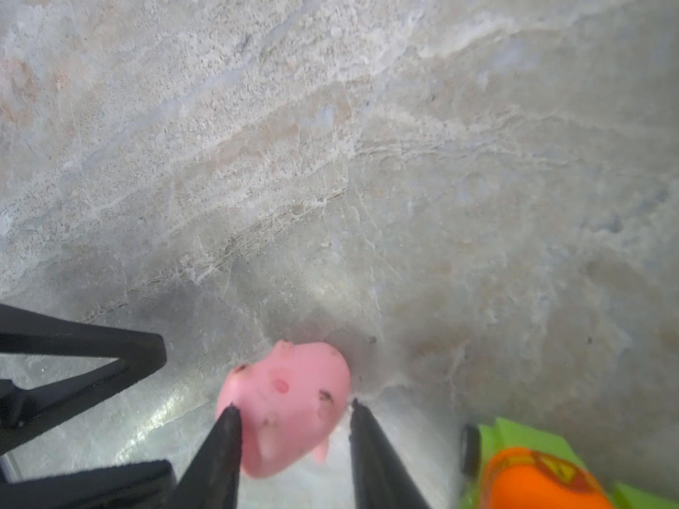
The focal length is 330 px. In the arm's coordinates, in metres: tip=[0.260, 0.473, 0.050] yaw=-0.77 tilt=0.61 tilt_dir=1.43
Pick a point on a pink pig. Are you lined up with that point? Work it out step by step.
Pink pig: at (287, 392)
Where the gripper would land if lowered vertically: (297, 417)
Error right in the image ≈ -0.004 m
Error up in the image ≈ 0.006 m
Image right, in the arm's axes = (cos(yaw), sin(yaw)) = (cos(-0.77), sin(-0.77)) = (0.718, -0.696)
Image up, in the arm's axes = (-sin(yaw), cos(yaw)) = (0.696, 0.718)
Move = error right * image right + error up * image up = -0.004 * (0.718, -0.696) + 0.006 * (0.696, 0.718) = (0.001, 0.007) m
Target = tip + move = (0.260, 0.473) + (0.001, 0.007) = (0.261, 0.480) m
Distance to move = sqrt(0.001^2 + 0.007^2) = 0.007 m
Lined up (within 0.02 m)? 0.007 < 0.02, so yes
